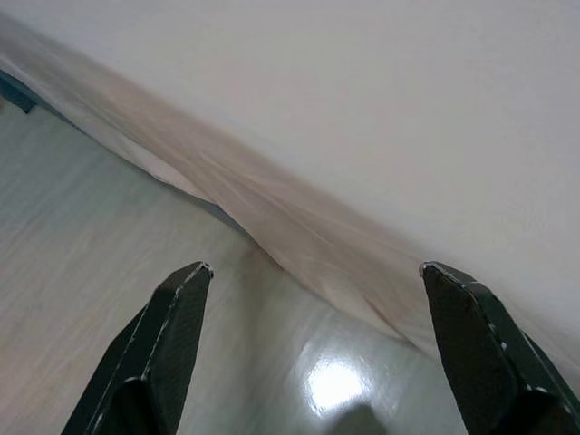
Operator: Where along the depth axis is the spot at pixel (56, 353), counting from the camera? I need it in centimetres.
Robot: 76.0cm
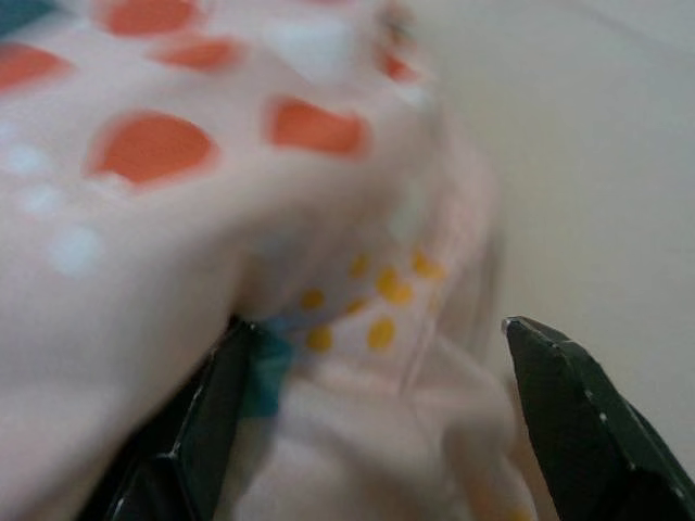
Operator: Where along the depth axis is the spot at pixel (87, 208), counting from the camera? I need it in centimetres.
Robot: 7.0cm
